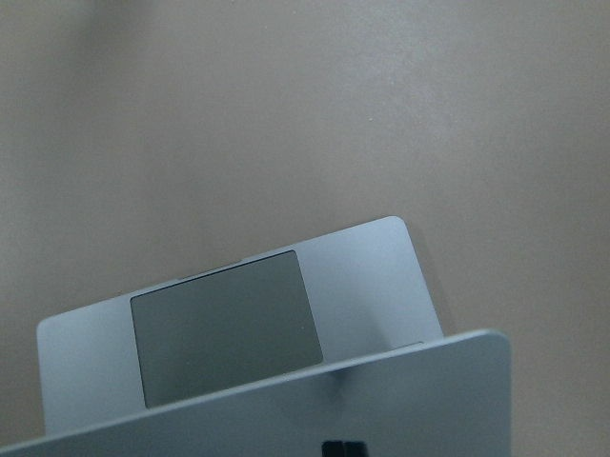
The depth of the spot at pixel (2,228) is 39.3 centimetres.
In this image, the depth of the spot at pixel (235,202) is roughly 36.1 centimetres.
The spot at pixel (260,349) appears at a camera distance of 31.9 centimetres.
